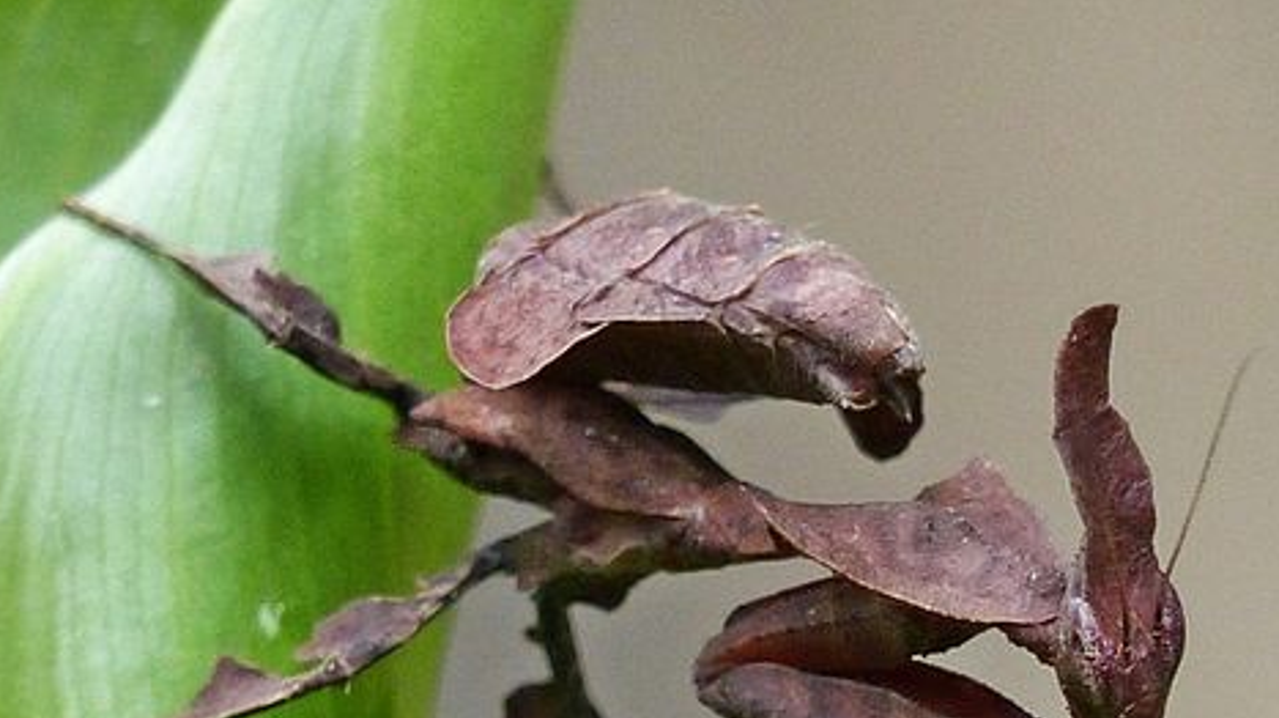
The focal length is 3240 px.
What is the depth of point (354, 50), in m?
0.10
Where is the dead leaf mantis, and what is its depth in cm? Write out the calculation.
Position in the image: (694, 511)
Edges: (69, 204), (1176, 642)
Size in pixels = √((1176 − 69)² + (642 − 204)²) = 1191 px
True size ≈ 3.9 cm
Distance from the camera = focal length × true size / size in pixels = 3240 × 3.9 / 1191 = 10.6 cm
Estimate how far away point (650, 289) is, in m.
0.11
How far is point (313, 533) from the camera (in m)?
0.11
